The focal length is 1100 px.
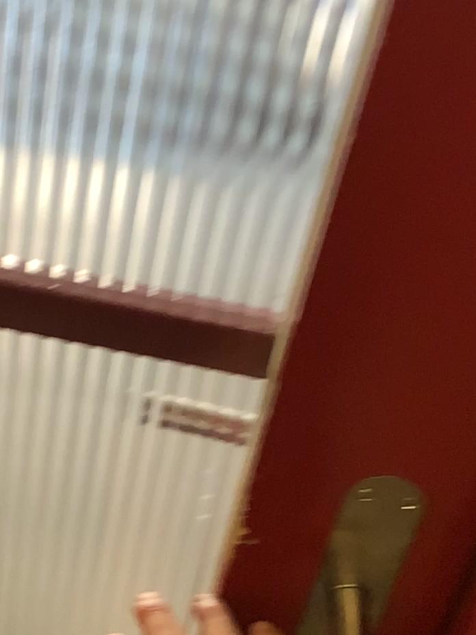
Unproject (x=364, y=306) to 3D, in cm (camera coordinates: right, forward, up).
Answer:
(5, 48, 0)

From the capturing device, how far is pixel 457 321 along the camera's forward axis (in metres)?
0.48

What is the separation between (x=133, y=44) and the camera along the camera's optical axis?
116 cm

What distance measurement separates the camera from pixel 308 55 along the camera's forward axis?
1.06 metres

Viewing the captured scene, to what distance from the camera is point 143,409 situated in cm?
136

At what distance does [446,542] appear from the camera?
550 mm

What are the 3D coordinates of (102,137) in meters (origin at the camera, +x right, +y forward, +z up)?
(-0.15, 1.25, 0.20)

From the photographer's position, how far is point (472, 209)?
45cm

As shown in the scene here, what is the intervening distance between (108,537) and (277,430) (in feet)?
4.90

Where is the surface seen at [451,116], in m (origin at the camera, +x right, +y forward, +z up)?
(0.08, 0.43, 0.08)

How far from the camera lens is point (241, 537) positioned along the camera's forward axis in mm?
564

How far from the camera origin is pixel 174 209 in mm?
1209

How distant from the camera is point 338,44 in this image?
1.06 meters
